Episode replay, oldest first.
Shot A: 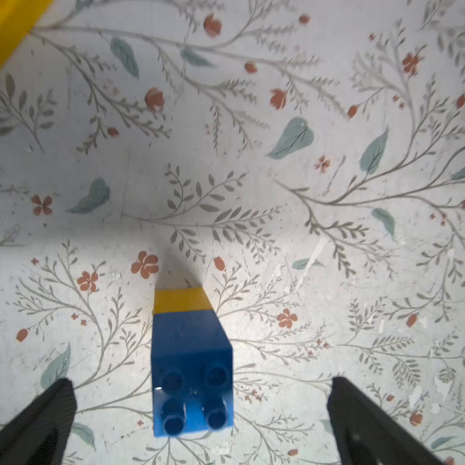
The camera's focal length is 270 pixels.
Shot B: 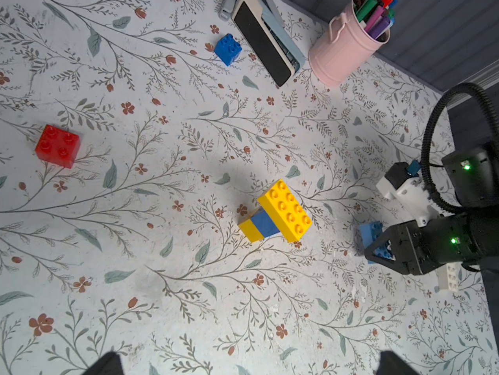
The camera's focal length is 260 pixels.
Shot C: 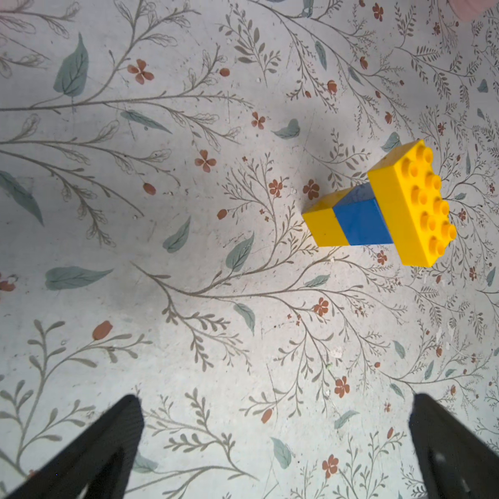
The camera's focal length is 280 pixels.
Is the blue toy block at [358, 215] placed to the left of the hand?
no

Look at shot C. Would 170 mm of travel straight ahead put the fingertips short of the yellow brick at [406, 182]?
no

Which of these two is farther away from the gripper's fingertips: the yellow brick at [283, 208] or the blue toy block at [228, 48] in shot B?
the blue toy block

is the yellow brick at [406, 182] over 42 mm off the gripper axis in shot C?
yes

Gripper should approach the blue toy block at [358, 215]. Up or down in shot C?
up

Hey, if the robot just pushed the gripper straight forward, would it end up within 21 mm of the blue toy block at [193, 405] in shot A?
yes

